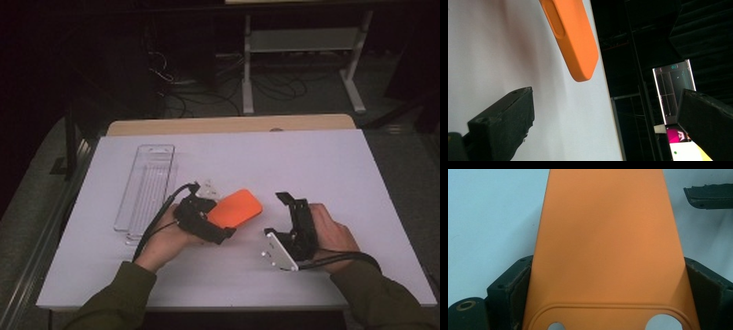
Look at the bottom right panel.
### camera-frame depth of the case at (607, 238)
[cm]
7.9cm, roughly.

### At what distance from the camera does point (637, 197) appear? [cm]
The depth is 9.1cm.

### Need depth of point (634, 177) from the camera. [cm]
9.7cm, roughly.

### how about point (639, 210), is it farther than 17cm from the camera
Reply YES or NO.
NO

